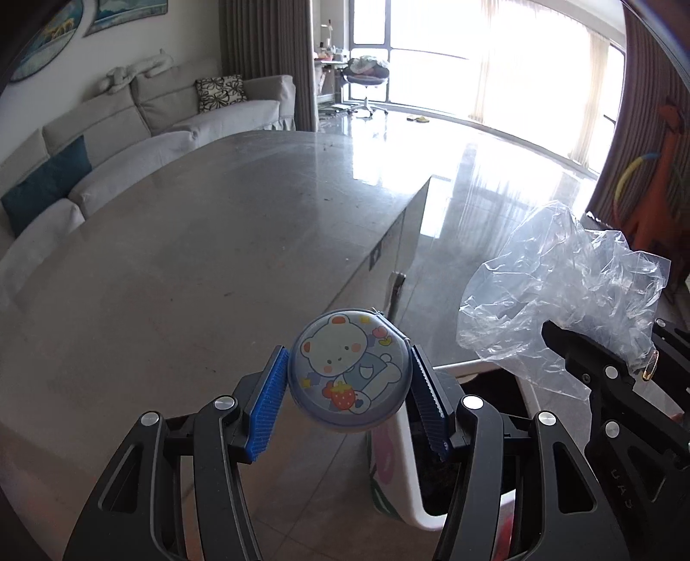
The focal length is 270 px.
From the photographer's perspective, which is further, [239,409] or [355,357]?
[355,357]

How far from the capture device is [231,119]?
4.135 feet

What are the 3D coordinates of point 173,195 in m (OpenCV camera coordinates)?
(-0.326, -0.175, 0.401)

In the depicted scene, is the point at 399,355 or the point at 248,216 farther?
the point at 248,216

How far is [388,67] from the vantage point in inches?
92.87

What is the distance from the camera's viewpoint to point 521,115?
2255 mm

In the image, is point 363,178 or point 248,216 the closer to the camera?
point 248,216

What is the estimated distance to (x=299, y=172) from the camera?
429mm

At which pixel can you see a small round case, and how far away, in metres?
(345, 380), 0.099 metres

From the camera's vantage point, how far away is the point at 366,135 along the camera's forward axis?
6.802 feet

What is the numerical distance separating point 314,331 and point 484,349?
0.083 m

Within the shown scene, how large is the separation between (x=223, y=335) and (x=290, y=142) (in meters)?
0.542

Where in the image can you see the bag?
(561, 281)

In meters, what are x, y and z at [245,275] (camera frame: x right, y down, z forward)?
(-0.101, -0.013, 0.254)

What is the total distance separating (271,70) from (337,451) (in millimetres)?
2507

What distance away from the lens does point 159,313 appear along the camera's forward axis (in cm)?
21.8

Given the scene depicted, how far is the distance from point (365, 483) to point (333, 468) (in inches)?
2.87

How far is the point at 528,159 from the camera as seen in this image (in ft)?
6.646

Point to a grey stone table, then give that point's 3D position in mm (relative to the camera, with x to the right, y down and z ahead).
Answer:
[194, 259], at (-176, -34, 273)

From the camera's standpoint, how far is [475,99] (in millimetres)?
2482
